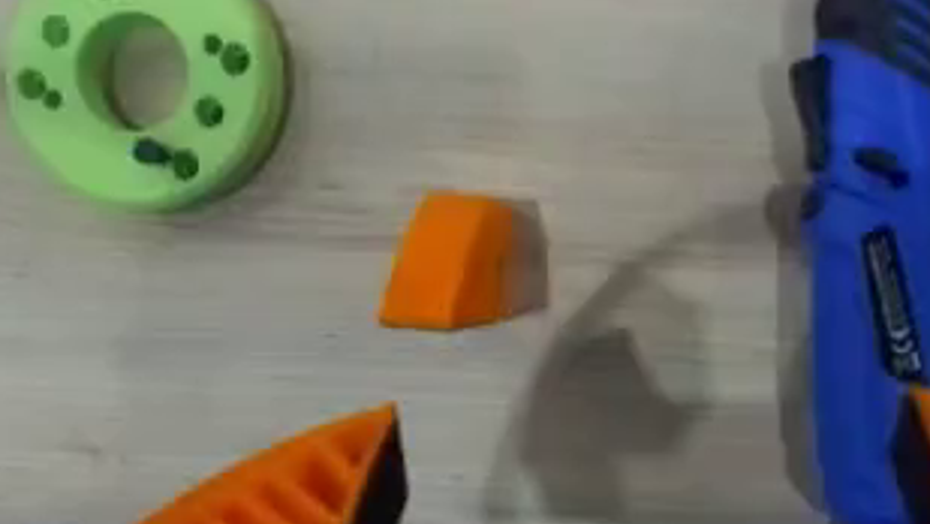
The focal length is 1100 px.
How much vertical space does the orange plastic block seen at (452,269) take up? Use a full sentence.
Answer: In this pose, the height of the orange plastic block seen at (452,269) is 8.9 cm.
